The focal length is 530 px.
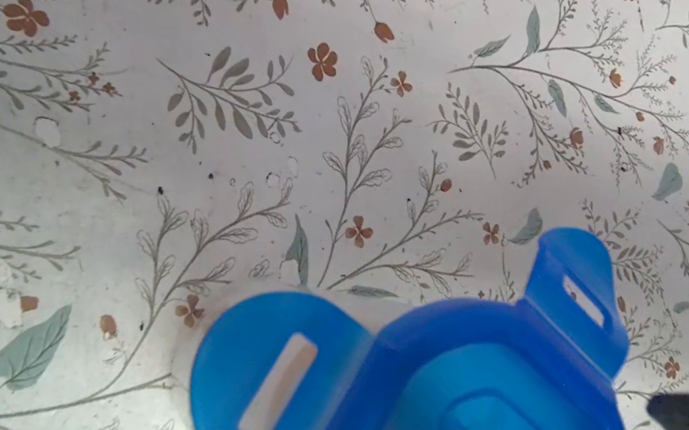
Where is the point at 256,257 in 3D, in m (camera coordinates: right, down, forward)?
(-0.040, 0.017, 0.233)

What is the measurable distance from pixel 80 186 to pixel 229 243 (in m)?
0.062

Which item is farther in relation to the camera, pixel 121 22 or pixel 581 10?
pixel 581 10

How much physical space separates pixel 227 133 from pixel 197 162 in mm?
18

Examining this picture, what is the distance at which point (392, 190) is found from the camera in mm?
263

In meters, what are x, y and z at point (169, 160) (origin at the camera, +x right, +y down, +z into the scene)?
(-0.073, -0.022, 0.217)

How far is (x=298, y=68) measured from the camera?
0.792ft

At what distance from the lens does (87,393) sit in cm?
20.4

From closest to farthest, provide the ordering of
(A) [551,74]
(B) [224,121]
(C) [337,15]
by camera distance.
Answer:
(B) [224,121] < (C) [337,15] < (A) [551,74]

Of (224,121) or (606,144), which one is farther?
(606,144)

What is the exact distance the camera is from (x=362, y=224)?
255 millimetres

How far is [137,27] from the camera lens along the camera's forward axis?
0.692 feet

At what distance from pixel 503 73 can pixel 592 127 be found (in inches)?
2.81

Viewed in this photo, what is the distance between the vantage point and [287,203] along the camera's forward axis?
23.9cm

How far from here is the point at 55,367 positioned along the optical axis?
199 mm

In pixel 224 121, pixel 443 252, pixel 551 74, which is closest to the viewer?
pixel 224 121

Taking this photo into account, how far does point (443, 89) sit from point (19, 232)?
0.202 meters

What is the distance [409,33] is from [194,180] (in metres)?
0.129

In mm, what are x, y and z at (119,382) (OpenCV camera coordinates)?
(-88, 61, 209)

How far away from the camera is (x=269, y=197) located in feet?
0.772

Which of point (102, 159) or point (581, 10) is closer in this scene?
point (102, 159)

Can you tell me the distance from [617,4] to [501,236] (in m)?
0.166

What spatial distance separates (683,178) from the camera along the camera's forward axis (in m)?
0.361
